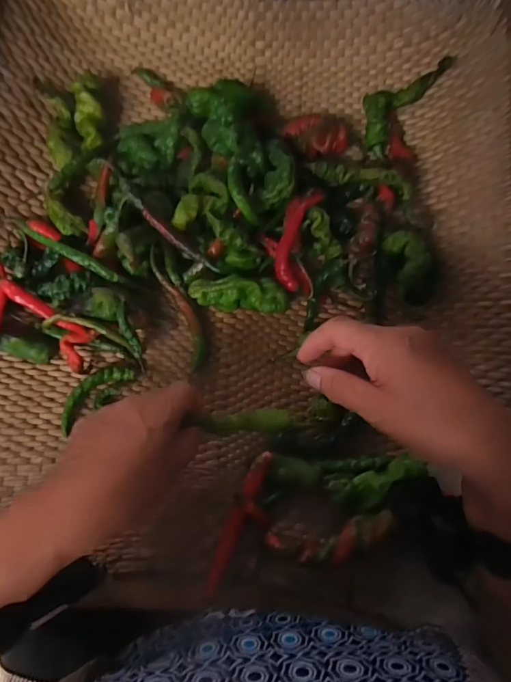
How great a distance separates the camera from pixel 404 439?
0.803 feet

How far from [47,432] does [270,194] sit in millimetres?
299

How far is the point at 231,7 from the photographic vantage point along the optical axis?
1.458ft

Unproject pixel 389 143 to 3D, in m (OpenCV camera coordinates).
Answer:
(0.148, -0.217, 0.461)

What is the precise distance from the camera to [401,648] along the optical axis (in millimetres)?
246

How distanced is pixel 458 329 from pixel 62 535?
368 millimetres

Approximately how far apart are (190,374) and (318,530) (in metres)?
0.178

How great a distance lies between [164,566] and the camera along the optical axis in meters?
0.316

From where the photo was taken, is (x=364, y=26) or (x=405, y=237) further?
(x=364, y=26)

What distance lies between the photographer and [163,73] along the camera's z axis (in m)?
0.488

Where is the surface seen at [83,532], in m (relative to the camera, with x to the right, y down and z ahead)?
(-0.093, 0.104, 0.227)

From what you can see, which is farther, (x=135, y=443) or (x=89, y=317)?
(x=89, y=317)

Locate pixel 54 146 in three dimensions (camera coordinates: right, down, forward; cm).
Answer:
(-20.4, -19.7, 42.5)

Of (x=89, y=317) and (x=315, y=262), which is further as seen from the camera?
(x=315, y=262)

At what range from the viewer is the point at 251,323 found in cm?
42.2

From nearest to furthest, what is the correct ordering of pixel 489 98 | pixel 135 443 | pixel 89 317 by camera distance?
pixel 135 443 < pixel 89 317 < pixel 489 98

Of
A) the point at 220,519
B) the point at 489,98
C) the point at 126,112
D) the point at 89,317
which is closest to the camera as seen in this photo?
the point at 220,519

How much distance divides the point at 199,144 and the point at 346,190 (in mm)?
160

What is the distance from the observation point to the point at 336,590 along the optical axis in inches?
12.84

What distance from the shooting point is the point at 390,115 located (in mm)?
472

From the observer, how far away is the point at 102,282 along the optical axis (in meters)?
0.394

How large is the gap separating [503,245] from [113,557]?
1.404ft

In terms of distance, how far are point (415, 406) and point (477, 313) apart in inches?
8.21
